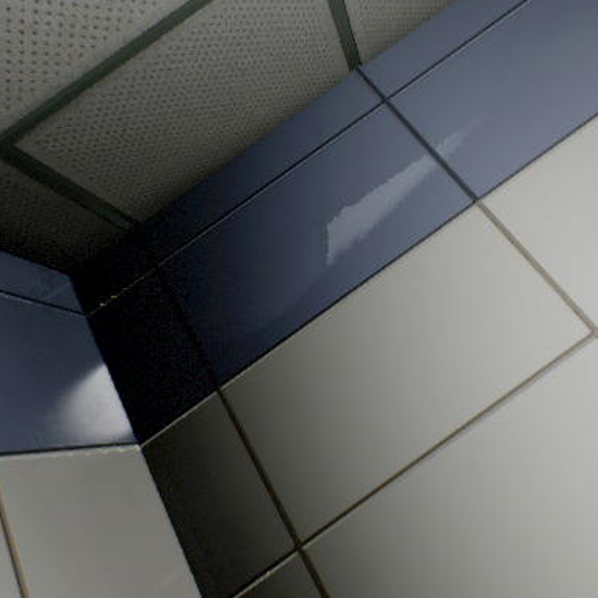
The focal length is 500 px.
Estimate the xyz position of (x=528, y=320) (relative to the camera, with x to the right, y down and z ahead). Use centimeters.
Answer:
(66, 5, 140)

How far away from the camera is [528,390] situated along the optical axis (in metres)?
1.37

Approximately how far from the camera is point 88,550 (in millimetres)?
1265

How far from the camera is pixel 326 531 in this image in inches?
57.3

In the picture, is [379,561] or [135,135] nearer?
[379,561]

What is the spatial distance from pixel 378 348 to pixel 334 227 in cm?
42

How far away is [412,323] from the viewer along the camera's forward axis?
4.92 feet

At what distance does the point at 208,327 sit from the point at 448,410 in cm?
79

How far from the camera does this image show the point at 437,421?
142 cm

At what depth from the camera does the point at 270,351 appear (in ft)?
5.30

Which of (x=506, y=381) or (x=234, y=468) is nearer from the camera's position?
(x=506, y=381)

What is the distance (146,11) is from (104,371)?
3.69 feet

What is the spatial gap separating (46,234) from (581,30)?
1.90 metres

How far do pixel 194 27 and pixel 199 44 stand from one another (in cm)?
6

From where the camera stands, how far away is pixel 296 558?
1.47 meters

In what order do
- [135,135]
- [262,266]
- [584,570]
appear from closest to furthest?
[584,570], [135,135], [262,266]

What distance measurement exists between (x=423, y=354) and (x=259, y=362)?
1.67 feet

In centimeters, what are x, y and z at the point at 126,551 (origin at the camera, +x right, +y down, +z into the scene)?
(-42, 61, 137)

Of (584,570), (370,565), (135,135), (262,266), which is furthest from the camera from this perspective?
(262,266)

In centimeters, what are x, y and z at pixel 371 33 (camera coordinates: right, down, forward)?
(26, -93, 162)

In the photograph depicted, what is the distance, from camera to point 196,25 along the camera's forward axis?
4.20 ft

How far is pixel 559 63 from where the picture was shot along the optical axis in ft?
5.00

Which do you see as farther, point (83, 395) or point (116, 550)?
point (83, 395)
